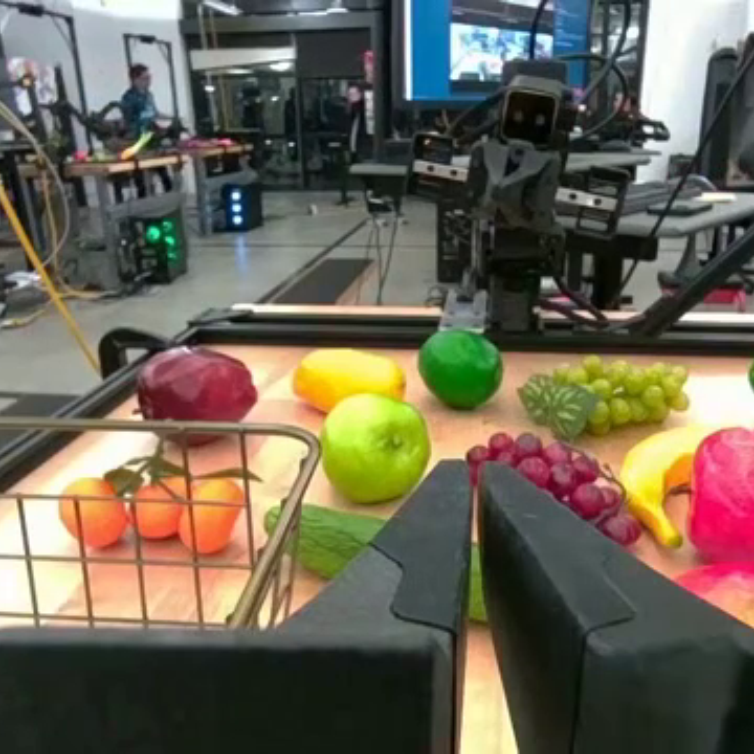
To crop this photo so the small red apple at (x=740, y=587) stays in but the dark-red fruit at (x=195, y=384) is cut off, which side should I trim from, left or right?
left
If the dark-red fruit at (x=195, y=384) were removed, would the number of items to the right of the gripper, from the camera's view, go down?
no
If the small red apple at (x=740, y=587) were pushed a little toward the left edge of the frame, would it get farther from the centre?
no
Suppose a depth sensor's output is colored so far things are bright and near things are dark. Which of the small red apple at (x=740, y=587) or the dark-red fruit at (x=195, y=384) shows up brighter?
the dark-red fruit
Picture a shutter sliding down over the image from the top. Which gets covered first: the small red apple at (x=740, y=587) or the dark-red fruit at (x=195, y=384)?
the dark-red fruit
